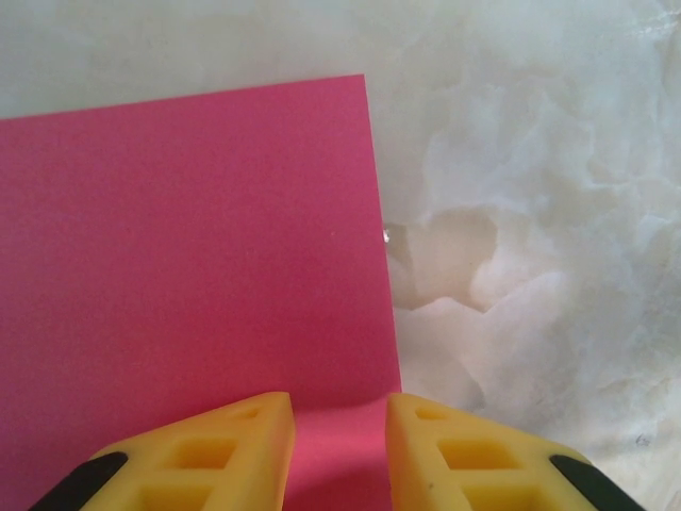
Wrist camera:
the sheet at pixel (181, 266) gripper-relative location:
Left 29 millimeters, then up 36 millimeters, then forward 0 millimeters.
